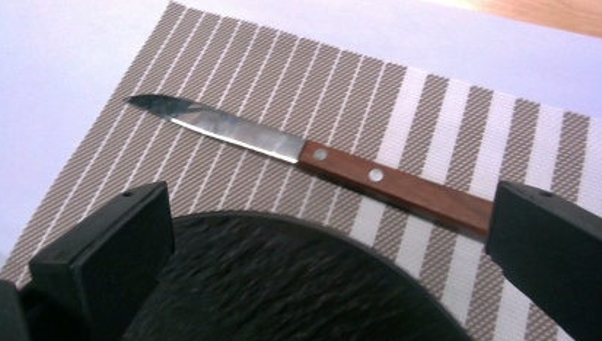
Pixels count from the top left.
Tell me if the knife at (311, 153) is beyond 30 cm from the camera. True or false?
false
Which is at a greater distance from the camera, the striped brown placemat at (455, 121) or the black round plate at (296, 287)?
the striped brown placemat
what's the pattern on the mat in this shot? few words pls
brown and white stripes
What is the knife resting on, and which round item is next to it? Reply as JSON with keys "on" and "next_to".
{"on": "striped placemat", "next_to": "black round plate"}
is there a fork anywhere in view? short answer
no, no fork visible
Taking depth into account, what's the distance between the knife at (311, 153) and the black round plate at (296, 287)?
6.0 cm
